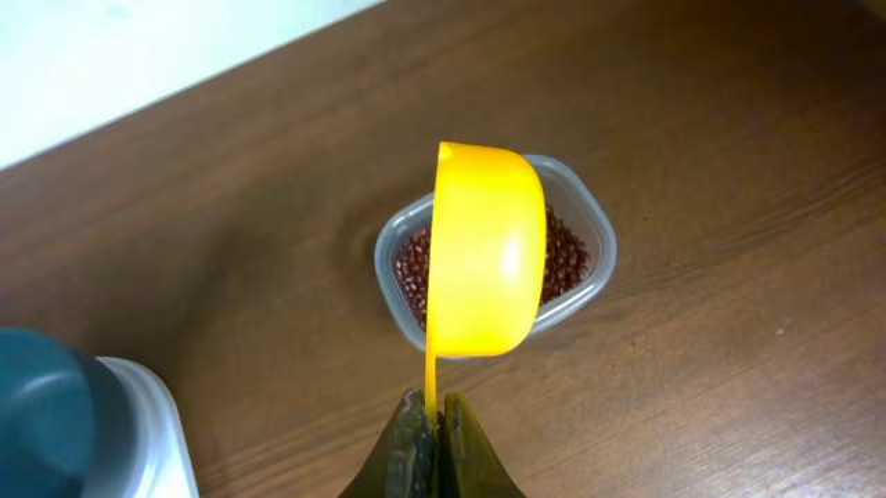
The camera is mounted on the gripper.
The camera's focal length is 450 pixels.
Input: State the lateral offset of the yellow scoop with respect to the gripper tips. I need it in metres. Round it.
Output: Right by 0.01 m.
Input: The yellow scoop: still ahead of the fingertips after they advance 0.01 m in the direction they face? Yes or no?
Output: Yes.
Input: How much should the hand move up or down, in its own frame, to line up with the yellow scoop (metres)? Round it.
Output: Up by 0.03 m.
